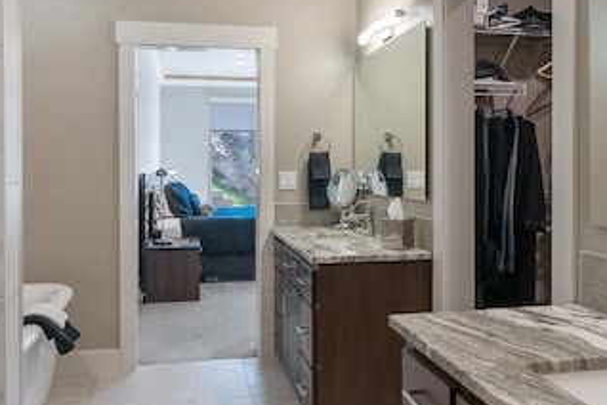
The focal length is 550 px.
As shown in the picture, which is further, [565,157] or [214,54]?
[214,54]

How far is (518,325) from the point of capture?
1433 mm

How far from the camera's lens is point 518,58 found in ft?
10.6

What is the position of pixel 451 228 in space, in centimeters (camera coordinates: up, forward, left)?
(-11, 252, -67)

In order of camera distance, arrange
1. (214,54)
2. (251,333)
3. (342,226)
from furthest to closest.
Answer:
1. (214,54)
2. (251,333)
3. (342,226)

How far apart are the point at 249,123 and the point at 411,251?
6.80 meters

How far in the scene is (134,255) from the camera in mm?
3541

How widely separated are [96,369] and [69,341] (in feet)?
5.60

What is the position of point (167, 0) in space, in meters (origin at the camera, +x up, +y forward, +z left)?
(1.31, 3.47, 0.88)

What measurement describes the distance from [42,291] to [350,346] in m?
1.71

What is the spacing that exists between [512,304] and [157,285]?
337cm

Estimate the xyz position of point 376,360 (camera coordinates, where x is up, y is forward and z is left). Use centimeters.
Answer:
(-73, 265, -34)

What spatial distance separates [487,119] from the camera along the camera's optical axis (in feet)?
9.21

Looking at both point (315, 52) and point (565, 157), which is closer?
point (565, 157)

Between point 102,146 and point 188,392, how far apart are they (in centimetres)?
159

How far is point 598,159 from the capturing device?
5.05 feet

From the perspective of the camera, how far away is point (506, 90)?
3.12 m

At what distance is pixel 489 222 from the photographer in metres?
2.79

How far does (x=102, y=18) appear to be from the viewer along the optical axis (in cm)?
341

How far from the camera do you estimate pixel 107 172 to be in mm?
3483

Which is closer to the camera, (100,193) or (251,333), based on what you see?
(100,193)

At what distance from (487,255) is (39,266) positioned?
8.64 ft

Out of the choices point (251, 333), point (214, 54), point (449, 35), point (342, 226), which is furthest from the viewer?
point (214, 54)
